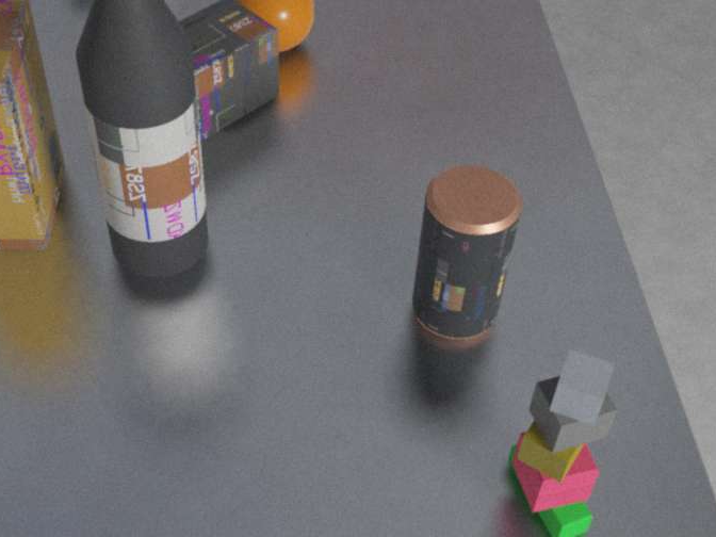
Input: How far into the scene is the can located at (465, 250), counting from the camera?
Output: 73 cm
Input: What's the depth to pixel (210, 156)?
Output: 92 cm
Input: Tell me how far into the scene the block located at (582, 387) sits, measured from the camera.
Output: 61 cm
Input: In this photo, does pixel (192, 9) lie less than 150 cm from the point the shot was taken from? Reply YES or NO.
Output: YES
